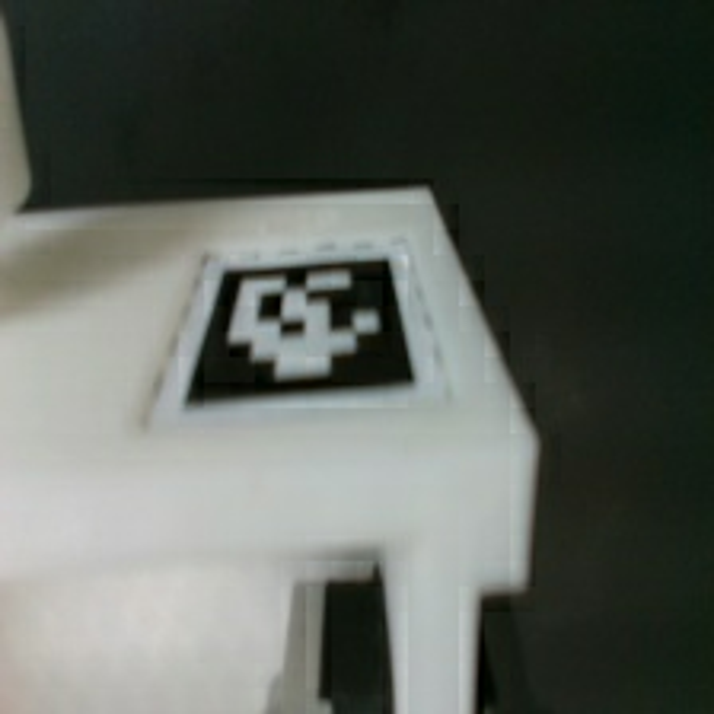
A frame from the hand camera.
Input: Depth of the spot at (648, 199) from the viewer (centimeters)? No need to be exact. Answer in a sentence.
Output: The camera is 14cm from the spot at (648, 199).
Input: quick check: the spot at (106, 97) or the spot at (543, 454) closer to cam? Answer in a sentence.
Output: The spot at (106, 97) sits closer.
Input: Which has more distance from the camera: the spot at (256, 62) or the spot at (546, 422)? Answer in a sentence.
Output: My answer is the spot at (546, 422).
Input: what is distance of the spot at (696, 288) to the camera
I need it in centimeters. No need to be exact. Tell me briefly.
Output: About 14cm.
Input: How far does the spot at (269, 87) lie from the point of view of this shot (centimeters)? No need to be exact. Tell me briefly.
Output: Close to 13cm.
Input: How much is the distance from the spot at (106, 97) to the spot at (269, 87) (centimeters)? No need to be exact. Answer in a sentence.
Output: My estimate is 4cm.
